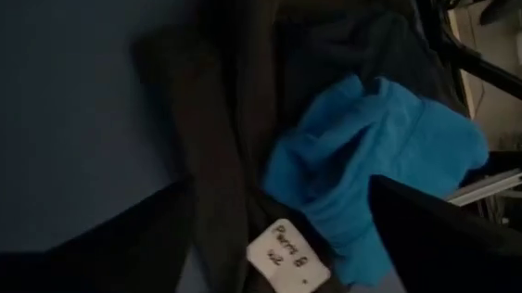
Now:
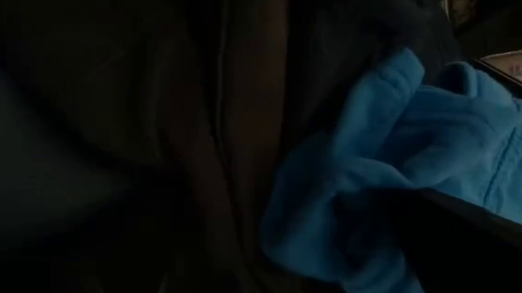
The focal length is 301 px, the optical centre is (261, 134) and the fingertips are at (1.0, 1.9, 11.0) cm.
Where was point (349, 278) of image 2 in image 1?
[305, 206]
